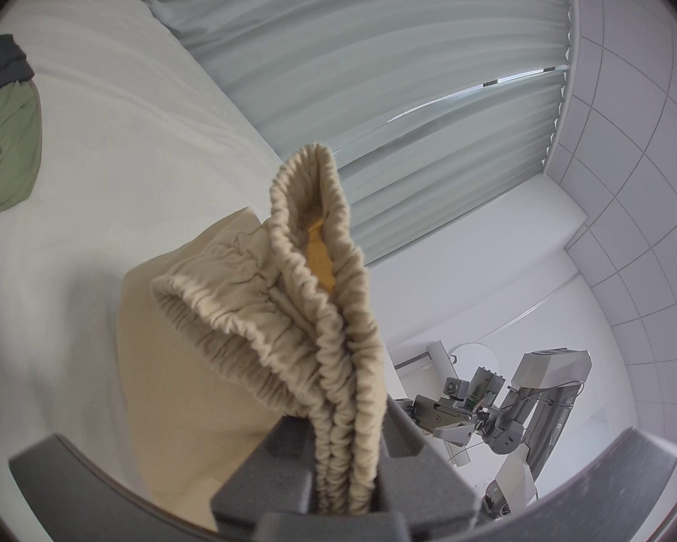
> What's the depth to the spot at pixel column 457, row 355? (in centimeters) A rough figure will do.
217
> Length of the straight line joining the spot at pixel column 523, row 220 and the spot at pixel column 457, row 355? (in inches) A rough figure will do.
68
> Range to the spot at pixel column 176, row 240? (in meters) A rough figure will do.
0.23
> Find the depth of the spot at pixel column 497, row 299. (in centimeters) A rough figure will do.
215
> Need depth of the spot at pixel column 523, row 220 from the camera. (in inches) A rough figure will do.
72
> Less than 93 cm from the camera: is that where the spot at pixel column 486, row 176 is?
No.
